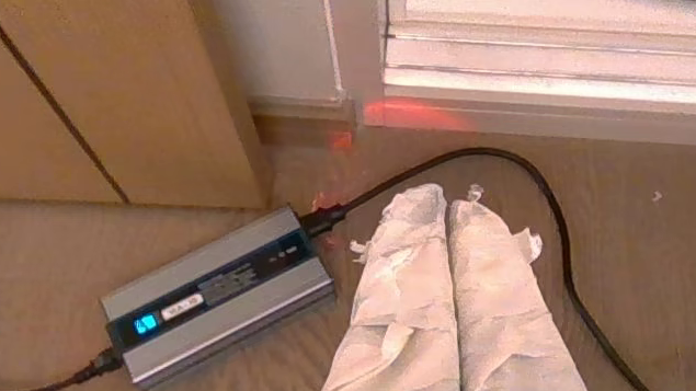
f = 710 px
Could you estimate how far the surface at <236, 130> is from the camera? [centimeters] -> 69.1 cm
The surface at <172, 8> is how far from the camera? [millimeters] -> 543 mm
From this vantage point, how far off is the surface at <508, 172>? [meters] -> 0.849 m
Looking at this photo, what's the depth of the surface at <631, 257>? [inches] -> 30.9 in
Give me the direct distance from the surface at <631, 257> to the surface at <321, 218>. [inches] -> 13.9 in
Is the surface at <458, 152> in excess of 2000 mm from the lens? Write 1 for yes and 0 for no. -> 0
